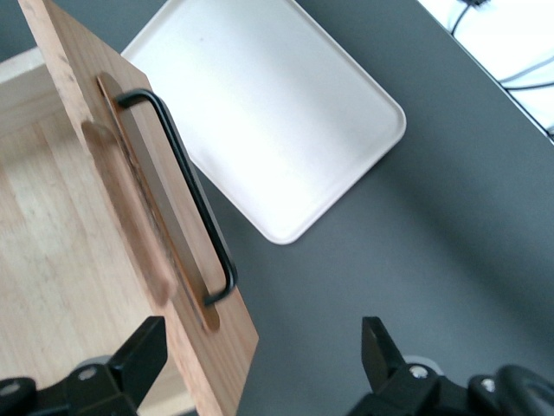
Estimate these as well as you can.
Question: The surface at (432, 352) is how far from the camera? Reply in plain English.
Answer: The picture puts the surface at (432, 352) at a depth of 49.8 centimetres.

Question: Which lies at the greater depth: the handle at (196, 189) or the surface at (351, 46)? Reply in plain English.
Answer: Of the pair the handle at (196, 189) and the surface at (351, 46), the one farther out is the surface at (351, 46).

Question: What's the spatial distance between the handle at (196, 189) and the surface at (384, 274)? Reply in plain English.
Answer: From the handle at (196, 189) to the surface at (384, 274) it is 35.2 centimetres.

Question: If I'm looking through this camera, how far away is the surface at (384, 274)? Reply in plain English.
Answer: From where the picture was taken, the surface at (384, 274) is about 49.6 centimetres away.

Question: Need depth of the surface at (222, 72) from the camera. Reply in plain English.
Answer: The distance from the camera to the surface at (222, 72) is 49.5 centimetres.

